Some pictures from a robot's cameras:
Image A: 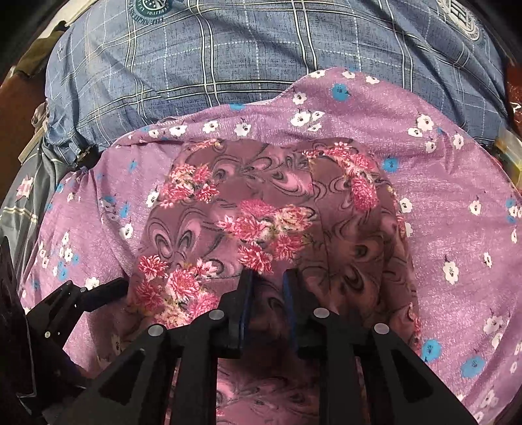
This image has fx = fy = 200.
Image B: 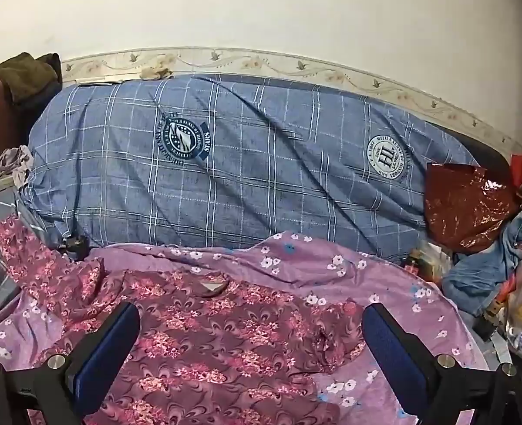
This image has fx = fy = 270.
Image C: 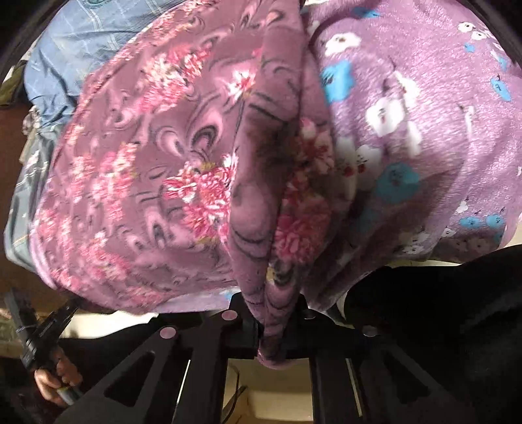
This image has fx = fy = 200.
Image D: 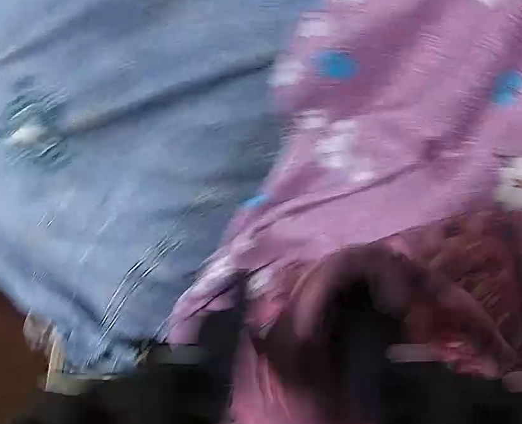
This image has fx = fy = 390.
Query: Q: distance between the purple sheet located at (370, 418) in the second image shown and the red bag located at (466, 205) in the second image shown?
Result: approximately 23.3 inches
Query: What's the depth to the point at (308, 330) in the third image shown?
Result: approximately 2.9 inches
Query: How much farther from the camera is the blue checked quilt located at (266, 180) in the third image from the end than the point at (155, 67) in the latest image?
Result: 13.4 inches
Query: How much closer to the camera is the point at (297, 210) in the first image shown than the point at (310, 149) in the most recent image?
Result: 5.7 inches
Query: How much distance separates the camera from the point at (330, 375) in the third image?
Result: approximately 1.9 inches
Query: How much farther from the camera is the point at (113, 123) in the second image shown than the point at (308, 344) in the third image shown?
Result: 21.2 inches
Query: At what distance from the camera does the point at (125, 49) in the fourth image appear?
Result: approximately 12.0 inches
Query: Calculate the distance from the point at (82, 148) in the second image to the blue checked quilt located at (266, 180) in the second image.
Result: approximately 19.9 inches
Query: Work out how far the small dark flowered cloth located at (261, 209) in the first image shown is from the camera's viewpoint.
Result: approximately 5.4 inches
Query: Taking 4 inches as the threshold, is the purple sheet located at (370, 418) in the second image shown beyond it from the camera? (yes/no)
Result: yes
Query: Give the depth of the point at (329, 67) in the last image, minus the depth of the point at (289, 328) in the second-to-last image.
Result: 6.1 inches
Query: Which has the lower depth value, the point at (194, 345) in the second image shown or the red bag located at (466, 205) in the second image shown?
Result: the point at (194, 345) in the second image shown
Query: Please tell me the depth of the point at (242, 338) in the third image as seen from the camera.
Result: approximately 2.8 inches
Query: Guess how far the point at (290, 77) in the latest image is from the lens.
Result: approximately 10.0 inches
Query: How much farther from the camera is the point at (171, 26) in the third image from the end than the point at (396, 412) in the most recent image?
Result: 26.3 inches
